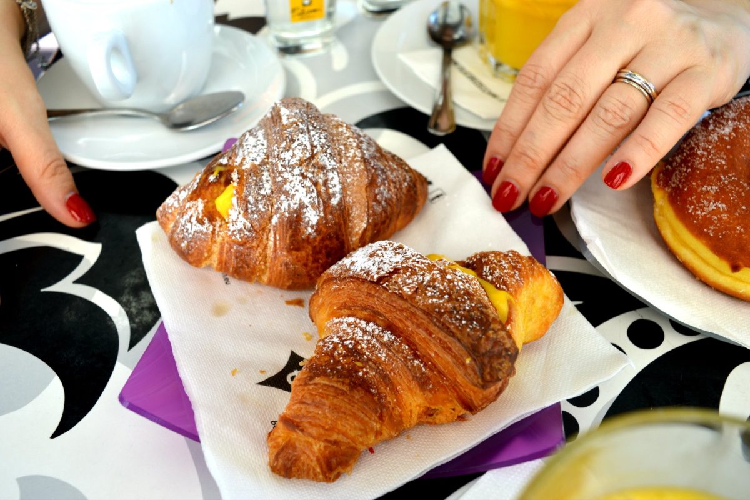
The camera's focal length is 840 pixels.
the ring on finger located at 637,83 distance from lens ... 0.416 m
distance camera to the croissant located at 405,349 ... 0.343 m
depth of the white saucer located at 153,135 ... 0.485 m
the metal spoon located at 175,115 distance to camera ... 0.489 m
distant one of the spot at pixel 164,119, the spot at pixel 288,328 ... The spot at pixel 164,119
the spot at pixel 95,35 camera range ... 0.436 m
the spot at pixel 457,194 z-depth ... 0.443 m
